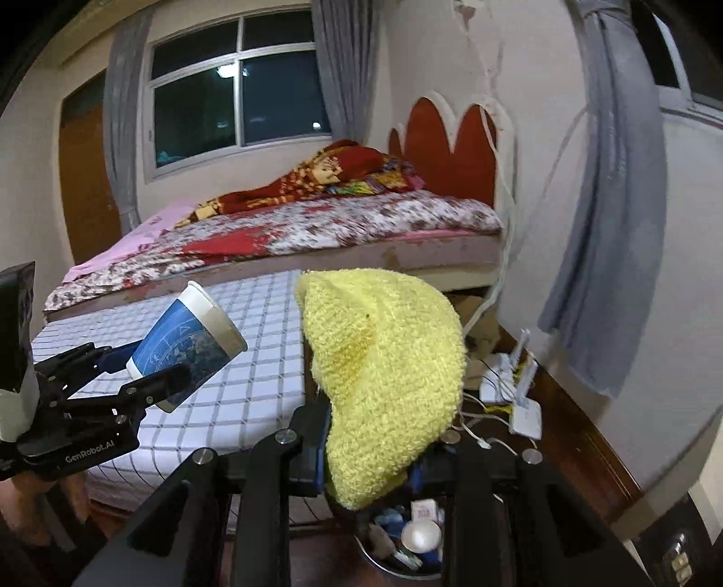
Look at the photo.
Q1. distance from camera to the surface at column 205, row 133? No need to be exact.
A1. roughly 1618 mm

Q2. Estimate the distance from the camera to the yellow cloth at pixel column 388, row 384. No need to be exact.
A2. roughly 80 mm

Q3. Depth of the surface at column 500, row 381 from the viewer? No need to be exact.
A3. roughly 842 mm

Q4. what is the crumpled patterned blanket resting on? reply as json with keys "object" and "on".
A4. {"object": "crumpled patterned blanket", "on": "bed"}

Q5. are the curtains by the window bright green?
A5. no, the curtains are grey, not green.

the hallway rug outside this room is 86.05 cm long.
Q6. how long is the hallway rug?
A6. the hallway rug is 86.05 cm long.

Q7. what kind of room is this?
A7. a bedroom

